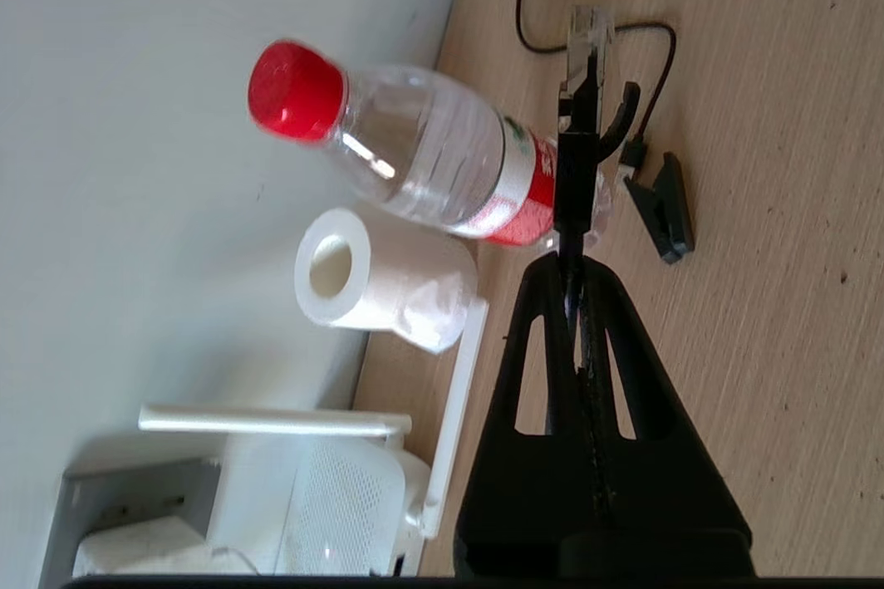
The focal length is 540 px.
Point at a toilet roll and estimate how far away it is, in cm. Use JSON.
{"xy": [383, 274], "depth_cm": 34.0}
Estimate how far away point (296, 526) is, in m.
0.462
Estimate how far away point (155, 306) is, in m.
0.345
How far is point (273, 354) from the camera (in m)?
0.413
